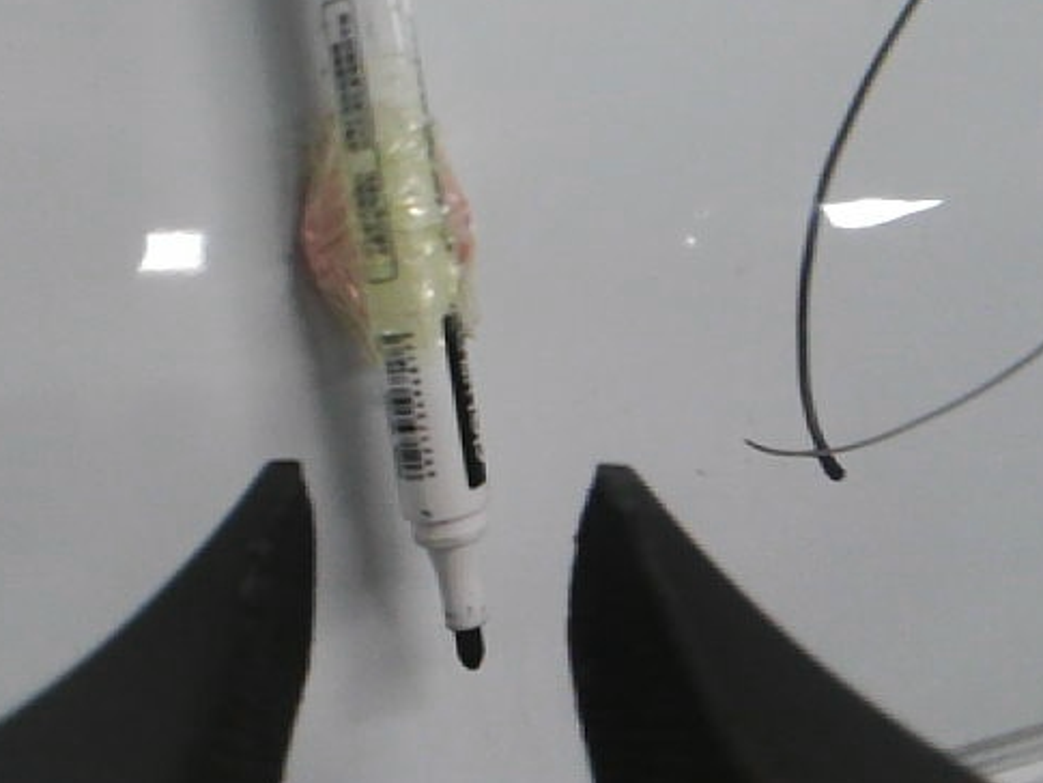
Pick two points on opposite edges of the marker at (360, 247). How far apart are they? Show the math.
Physical size ~ 2.6 cm
Edges: (309, 259), (454, 228)
Size in pixels = sqrt((454 - 309)**2 + (259 - 228)**2) = 148 px
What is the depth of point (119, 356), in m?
0.179
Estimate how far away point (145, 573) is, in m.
0.183
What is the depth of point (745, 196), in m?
0.220
